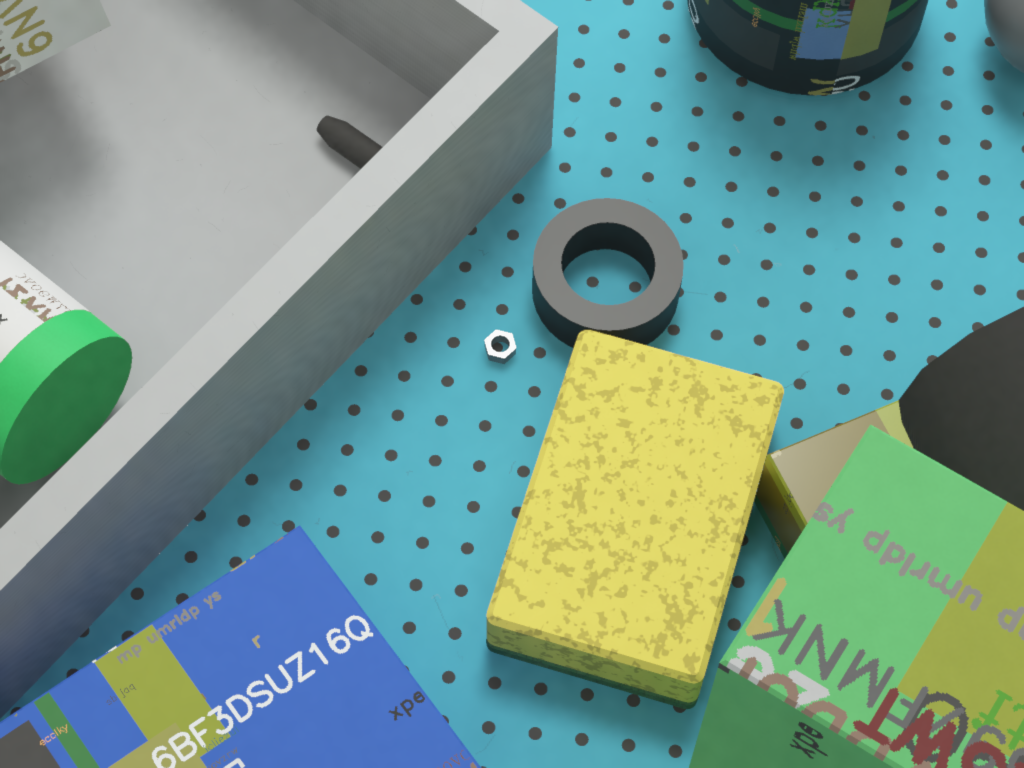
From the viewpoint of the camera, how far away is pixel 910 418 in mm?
566

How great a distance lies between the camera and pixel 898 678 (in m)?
0.418

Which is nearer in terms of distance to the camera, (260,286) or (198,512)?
(260,286)

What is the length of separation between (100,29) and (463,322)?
157 mm

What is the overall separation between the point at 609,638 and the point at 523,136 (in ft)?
0.604

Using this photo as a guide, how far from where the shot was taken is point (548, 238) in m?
0.782

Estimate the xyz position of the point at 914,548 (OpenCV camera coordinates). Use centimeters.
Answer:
(7.5, 3.1, 42.9)

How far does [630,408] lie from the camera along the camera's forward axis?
29.29 inches

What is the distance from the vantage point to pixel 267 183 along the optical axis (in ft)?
2.653

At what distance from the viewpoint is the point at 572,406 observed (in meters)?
0.744

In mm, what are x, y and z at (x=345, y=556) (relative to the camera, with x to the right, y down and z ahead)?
(-54, 56, 751)

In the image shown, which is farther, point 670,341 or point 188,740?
point 670,341

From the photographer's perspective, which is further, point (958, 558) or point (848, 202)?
point (848, 202)

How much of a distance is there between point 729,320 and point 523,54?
11.9 cm

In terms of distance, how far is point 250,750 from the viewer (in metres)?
0.664

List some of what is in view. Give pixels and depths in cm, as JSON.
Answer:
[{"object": "sponge", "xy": [634, 519], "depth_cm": 72.7}, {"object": "nut", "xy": [500, 338], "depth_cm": 78.4}]

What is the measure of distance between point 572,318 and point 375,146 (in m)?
0.098

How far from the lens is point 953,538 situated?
43.0 cm
